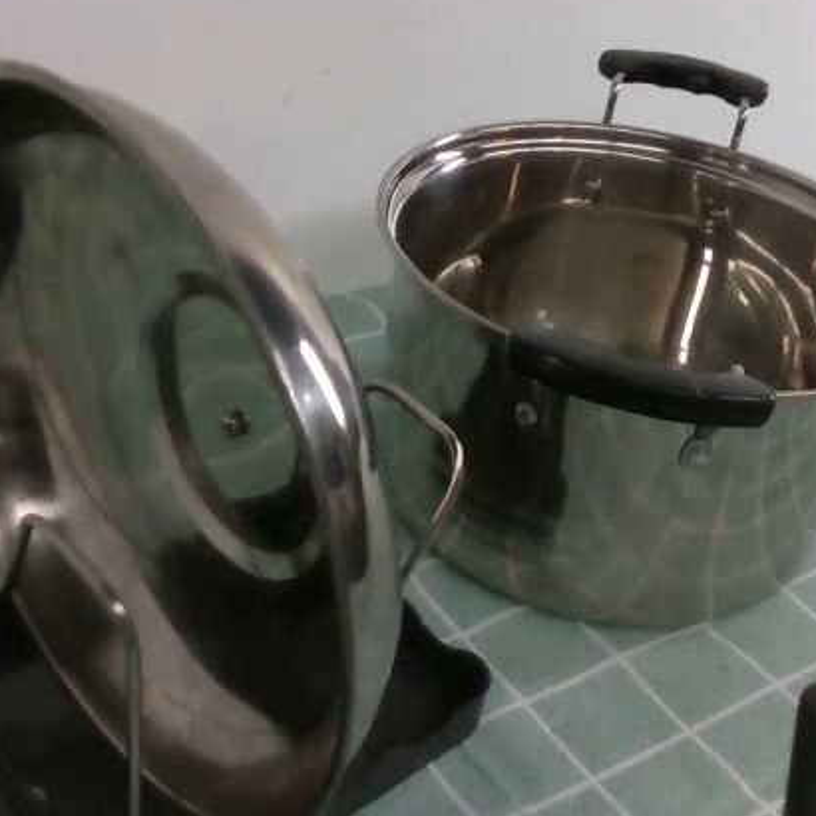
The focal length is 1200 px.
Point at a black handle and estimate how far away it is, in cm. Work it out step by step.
Pixel: (685, 72)
Endpoints: (602, 57), (767, 93)
Apparent size = sqrt((767 - 602)**2 + (93 - 57)**2) = 169 px
True size ~ 7.3 cm
Depth = focal length * true size / apparent size = 1200 * 7.3 / 169 = 51.8 cm
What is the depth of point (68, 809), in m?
0.42
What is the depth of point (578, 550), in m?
0.48
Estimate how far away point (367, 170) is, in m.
0.66
